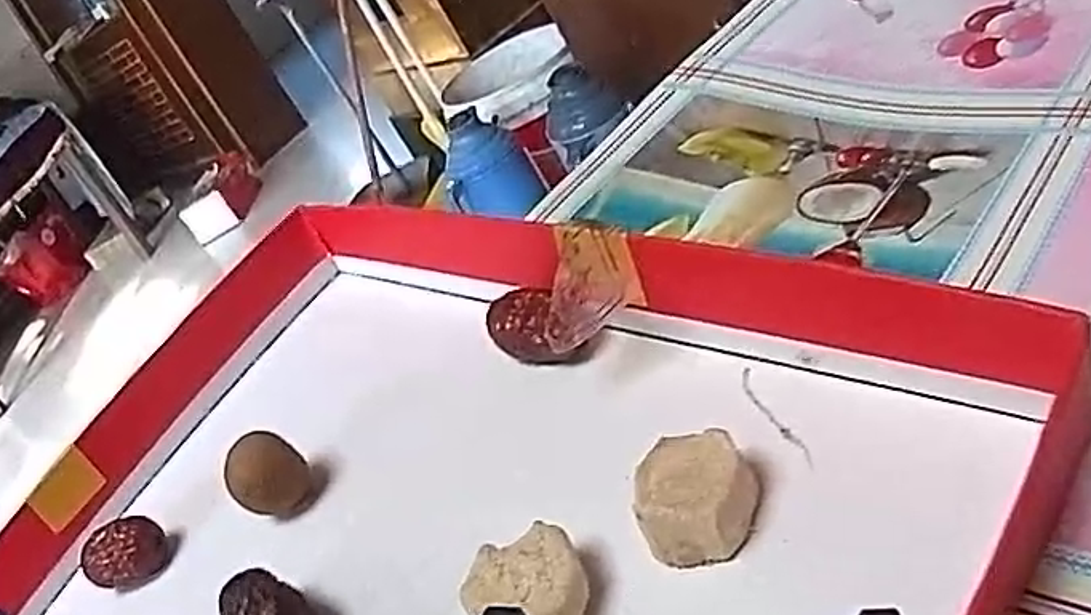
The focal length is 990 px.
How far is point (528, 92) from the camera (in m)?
1.72
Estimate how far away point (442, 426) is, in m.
0.25
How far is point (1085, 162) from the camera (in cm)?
23.8
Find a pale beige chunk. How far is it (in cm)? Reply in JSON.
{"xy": [698, 492], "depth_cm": 18.3}
